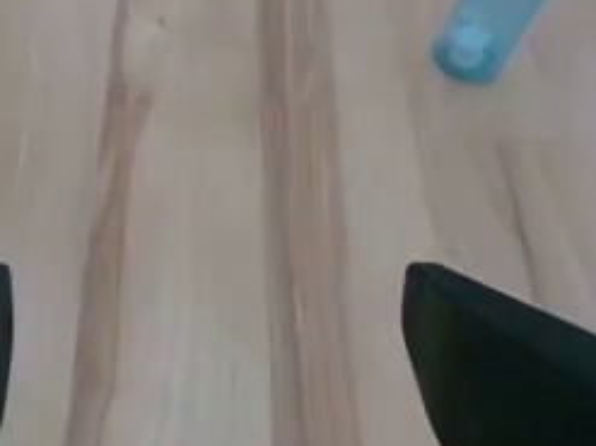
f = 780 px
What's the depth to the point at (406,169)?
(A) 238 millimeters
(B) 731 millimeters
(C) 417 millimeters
(A)
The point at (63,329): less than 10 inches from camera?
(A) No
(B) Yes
(B)
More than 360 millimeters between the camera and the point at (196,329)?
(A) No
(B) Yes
(A)
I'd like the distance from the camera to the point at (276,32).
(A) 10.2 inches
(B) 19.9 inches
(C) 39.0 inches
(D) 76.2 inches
(A)
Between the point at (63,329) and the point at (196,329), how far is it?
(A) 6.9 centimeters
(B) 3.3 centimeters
(B)
